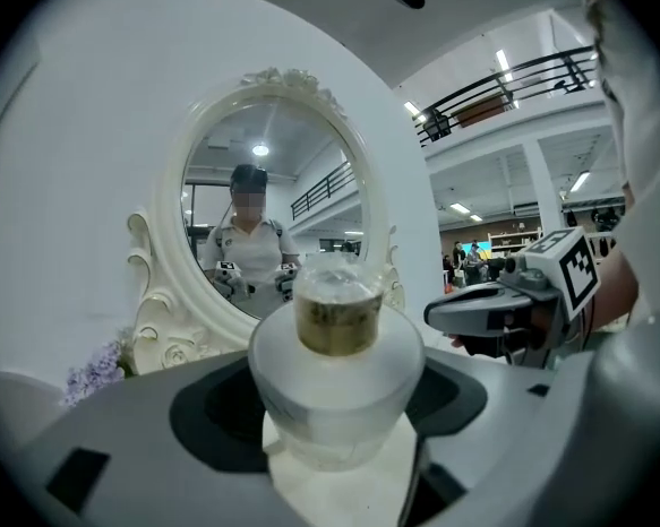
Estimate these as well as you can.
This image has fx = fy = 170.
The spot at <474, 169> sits 2044 millimetres from the camera.
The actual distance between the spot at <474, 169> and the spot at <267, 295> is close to 3394 millimetres.
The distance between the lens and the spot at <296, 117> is 370 millimetres.
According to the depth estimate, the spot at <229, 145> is 283 millimetres from the camera.
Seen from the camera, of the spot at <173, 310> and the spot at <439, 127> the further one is the spot at <439, 127>.
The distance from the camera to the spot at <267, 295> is 321 millimetres.
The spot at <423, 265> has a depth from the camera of 653 millimetres.
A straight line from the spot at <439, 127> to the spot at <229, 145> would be 3429 millimetres long.
